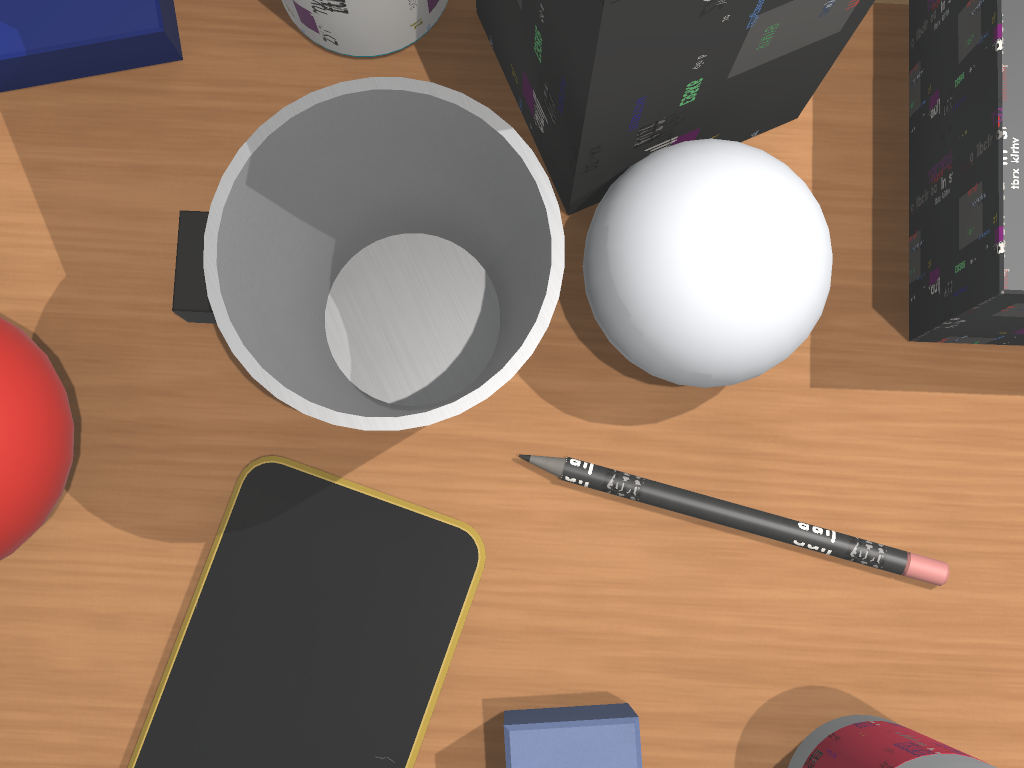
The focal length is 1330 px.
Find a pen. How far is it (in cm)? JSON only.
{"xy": [744, 518], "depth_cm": 37.9}
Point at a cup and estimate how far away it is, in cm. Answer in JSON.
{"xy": [384, 253], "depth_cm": 39.1}
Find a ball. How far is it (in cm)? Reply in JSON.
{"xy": [707, 263], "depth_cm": 32.8}
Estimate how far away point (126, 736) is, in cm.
37.8
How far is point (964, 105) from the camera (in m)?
0.350
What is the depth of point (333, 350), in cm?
38.8
